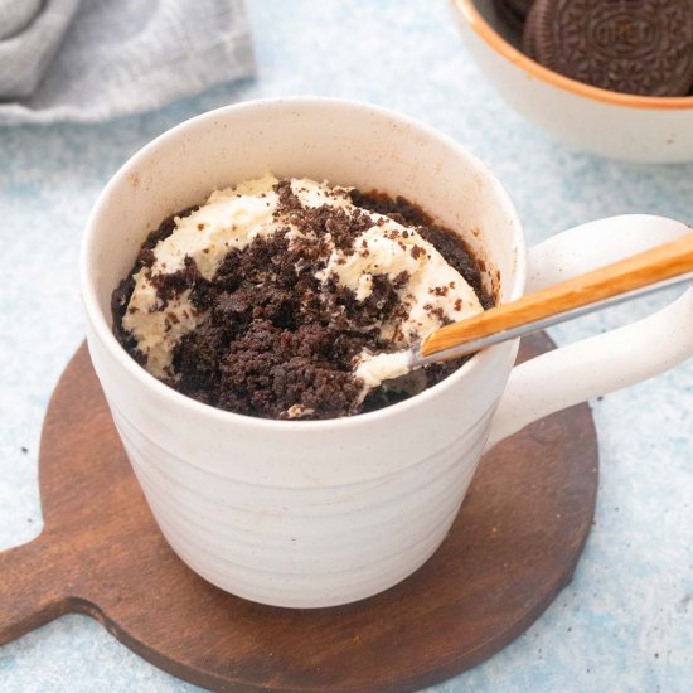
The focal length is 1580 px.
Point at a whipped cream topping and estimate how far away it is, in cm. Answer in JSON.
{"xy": [342, 265], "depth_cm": 35.7}
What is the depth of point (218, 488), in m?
0.33
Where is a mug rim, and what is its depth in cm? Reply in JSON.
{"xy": [257, 421], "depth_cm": 31.1}
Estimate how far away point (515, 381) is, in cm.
36.1
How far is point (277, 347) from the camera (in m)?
0.35
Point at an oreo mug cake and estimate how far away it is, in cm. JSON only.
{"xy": [294, 299], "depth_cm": 35.7}
